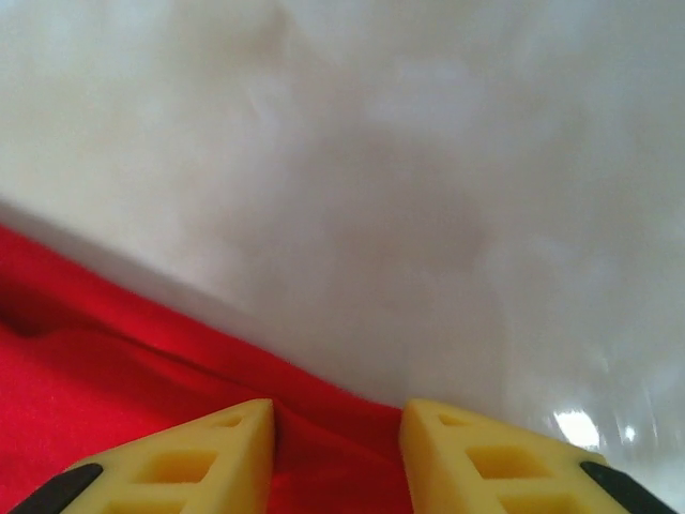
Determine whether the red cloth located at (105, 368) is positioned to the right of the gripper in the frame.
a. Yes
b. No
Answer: b.
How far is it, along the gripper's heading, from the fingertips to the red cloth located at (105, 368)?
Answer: 0.6 cm.
